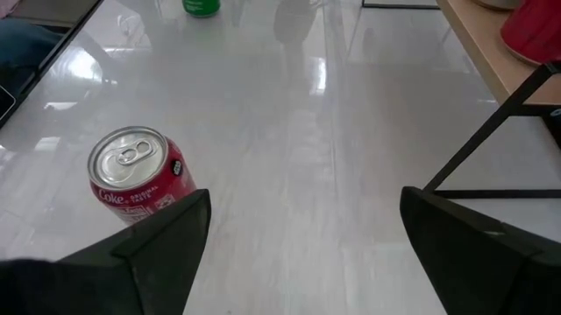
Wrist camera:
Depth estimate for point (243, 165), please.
Approximately 34.7 cm
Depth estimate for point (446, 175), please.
Approximately 29.3 cm
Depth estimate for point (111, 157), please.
Approximately 19.7 cm
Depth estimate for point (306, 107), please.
Approximately 40.3 cm
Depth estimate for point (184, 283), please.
Approximately 8.5 cm
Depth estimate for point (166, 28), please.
Approximately 49.6 cm
